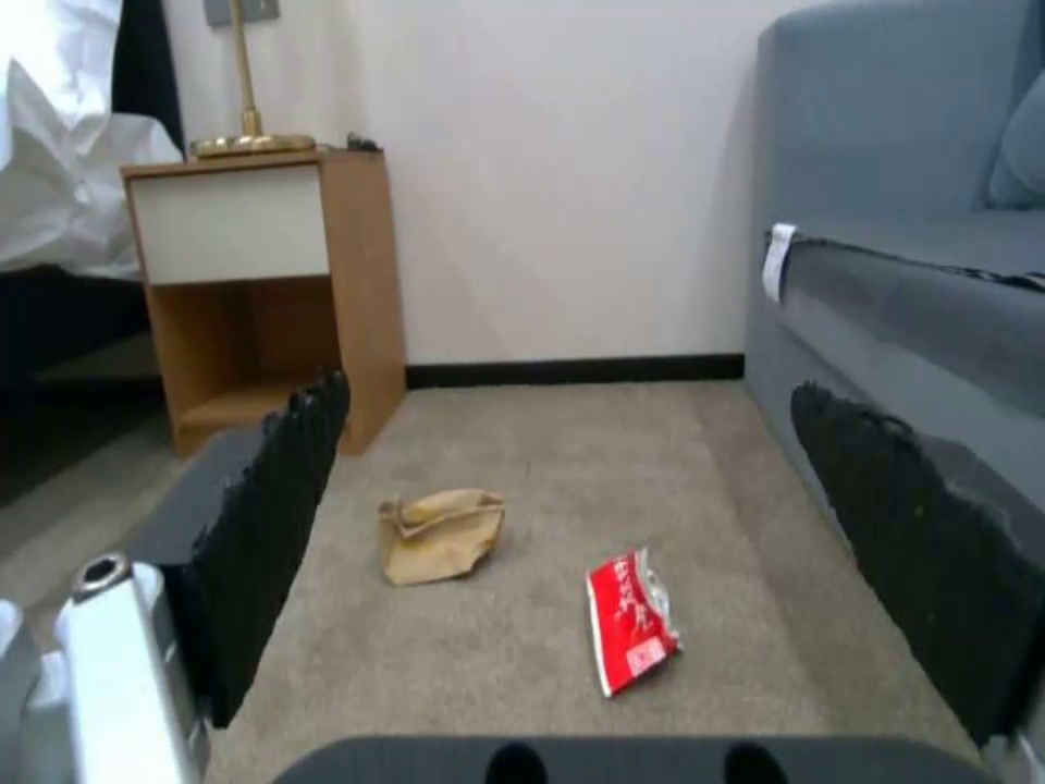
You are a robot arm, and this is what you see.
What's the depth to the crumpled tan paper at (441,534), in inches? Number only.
29.4
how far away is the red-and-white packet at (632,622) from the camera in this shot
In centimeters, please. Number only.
59.9
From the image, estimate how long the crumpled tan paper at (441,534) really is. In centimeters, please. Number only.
16.7
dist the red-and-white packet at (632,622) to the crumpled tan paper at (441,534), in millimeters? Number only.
286
